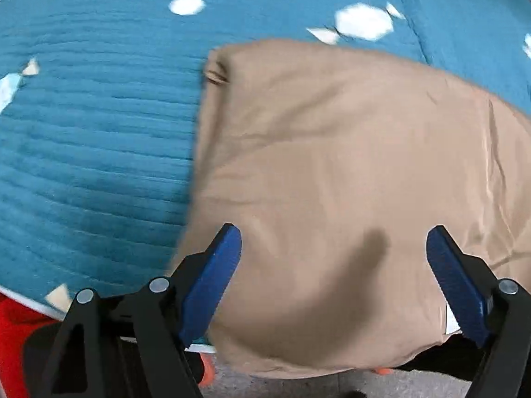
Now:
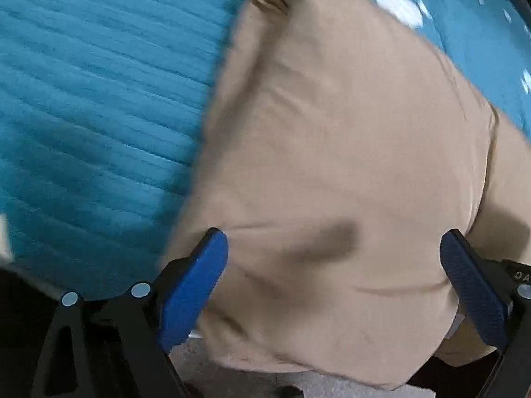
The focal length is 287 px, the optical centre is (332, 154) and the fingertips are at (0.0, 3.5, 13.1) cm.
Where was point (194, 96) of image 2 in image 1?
[181, 170]
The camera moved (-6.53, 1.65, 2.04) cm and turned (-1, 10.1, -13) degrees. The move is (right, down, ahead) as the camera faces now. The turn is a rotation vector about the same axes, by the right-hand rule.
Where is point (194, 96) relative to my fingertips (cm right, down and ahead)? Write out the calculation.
Match in image 1: (181, 170)
Lens distortion: too large to triangulate
Estimated depth ≈ 16.4 cm
Right of the camera ≈ -8.8 cm
Down from the camera ≈ -3.7 cm
From the fingertips = (right, down, depth) - fingertips = (-8.8, -3.7, 16.4) - (0.0, 3.5, 13.1) = (-8.8, -7.2, 3.3) cm
Would the fingertips close on that exact spot? no
